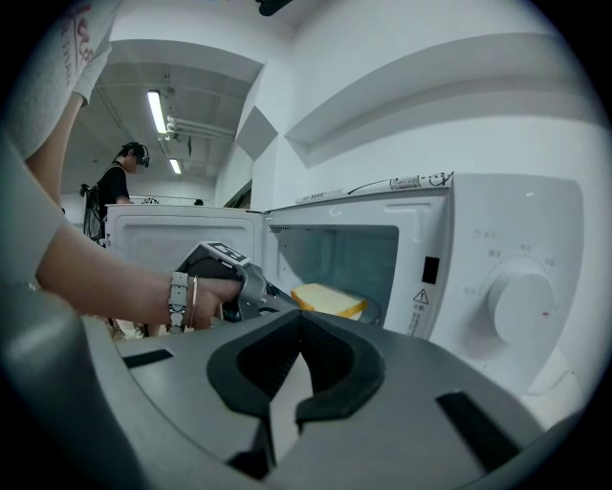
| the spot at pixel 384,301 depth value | 32.1 centimeters |
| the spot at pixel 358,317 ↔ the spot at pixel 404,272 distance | 17.5 centimeters |
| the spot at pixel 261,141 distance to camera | 76.7 centimeters |
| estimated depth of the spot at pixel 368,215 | 14.9 centimeters |
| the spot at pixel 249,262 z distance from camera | 19.5 centimeters |
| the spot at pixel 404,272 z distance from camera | 12.1 centimeters |
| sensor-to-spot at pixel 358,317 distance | 25.1 centimeters |
